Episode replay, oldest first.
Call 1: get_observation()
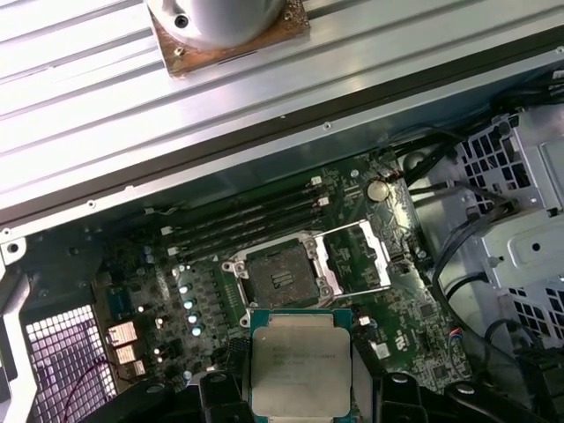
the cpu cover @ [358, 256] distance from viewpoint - 34 centimetres.
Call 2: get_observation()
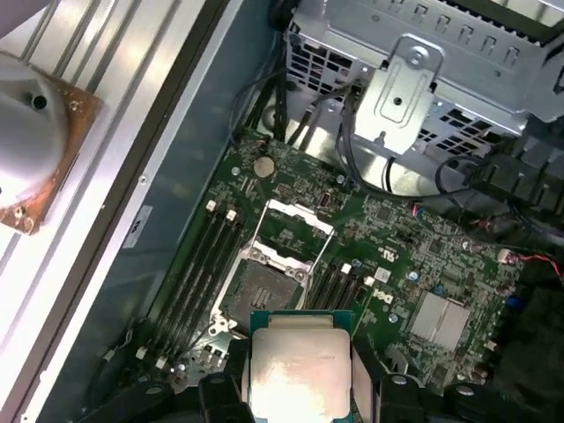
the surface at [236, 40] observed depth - 24 centimetres.
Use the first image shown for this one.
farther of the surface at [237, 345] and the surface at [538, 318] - The surface at [538, 318].
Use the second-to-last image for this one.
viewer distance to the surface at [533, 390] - 27 centimetres.
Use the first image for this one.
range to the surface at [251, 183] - 32 centimetres.
